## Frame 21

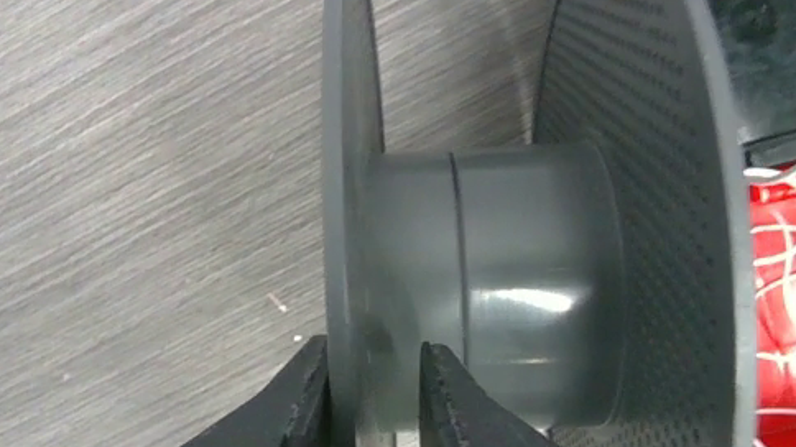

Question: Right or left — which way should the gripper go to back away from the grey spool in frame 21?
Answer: left

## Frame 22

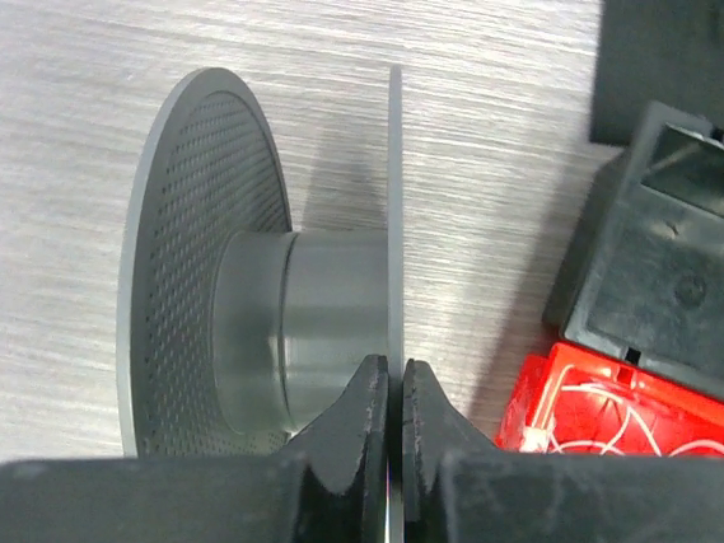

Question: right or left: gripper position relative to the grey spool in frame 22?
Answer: right

